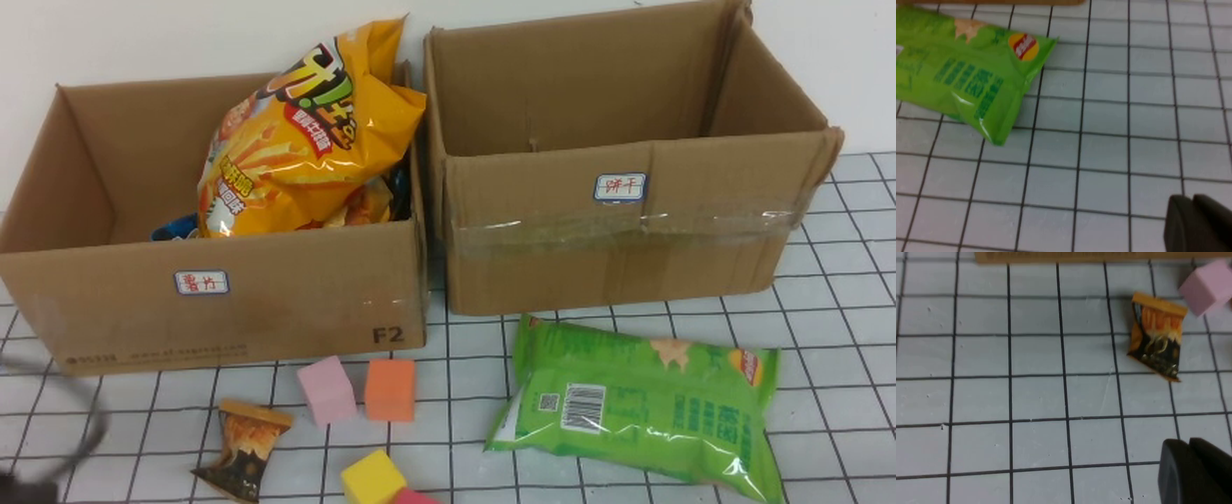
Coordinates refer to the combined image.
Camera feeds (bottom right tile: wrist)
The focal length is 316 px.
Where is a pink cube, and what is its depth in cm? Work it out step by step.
Pixel: (1206, 284)
Endpoints: (1200, 266), (1217, 308)
Apparent size = sqrt((1217 - 1200)^2 + (308 - 266)^2) = 45 px
True size: about 4.4 cm
Depth = focal length * true size / apparent size = 316 * 4.4 / 45 = 30.9 cm
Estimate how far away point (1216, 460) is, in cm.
9.3
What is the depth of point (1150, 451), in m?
0.274
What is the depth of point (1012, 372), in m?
0.283
